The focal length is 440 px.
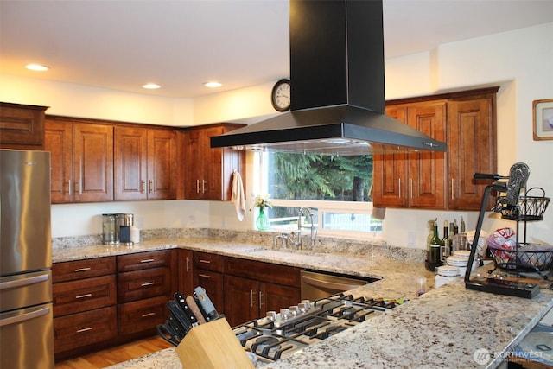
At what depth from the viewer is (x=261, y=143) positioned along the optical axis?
5.72 ft

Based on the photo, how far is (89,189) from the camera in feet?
14.4

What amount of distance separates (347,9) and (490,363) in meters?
1.37

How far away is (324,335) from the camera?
68.4 inches

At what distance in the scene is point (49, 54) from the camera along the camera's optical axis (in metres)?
3.35

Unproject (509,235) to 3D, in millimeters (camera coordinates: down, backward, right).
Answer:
(266, -2318, 1217)

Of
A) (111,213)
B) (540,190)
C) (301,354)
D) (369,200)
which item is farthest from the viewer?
(111,213)

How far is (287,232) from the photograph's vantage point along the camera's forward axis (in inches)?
178

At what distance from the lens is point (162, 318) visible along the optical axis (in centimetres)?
464

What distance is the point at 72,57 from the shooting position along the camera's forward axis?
11.3 ft

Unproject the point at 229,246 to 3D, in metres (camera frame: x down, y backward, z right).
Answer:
(0.64, -4.59, -0.49)

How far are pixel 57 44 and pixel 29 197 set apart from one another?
3.82 ft

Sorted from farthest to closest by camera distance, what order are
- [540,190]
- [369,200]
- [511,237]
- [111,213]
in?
[111,213], [369,200], [540,190], [511,237]

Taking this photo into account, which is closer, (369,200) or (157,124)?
(369,200)

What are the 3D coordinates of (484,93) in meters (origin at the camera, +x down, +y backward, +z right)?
(-0.62, -3.04, 1.43)

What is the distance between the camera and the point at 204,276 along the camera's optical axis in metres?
4.52

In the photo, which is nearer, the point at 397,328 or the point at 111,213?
the point at 397,328

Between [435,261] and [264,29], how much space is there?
1.99 metres

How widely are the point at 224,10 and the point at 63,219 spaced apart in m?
3.07

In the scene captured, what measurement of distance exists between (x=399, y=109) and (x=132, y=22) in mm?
1979

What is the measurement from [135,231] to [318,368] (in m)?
3.98

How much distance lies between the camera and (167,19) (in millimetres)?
2650
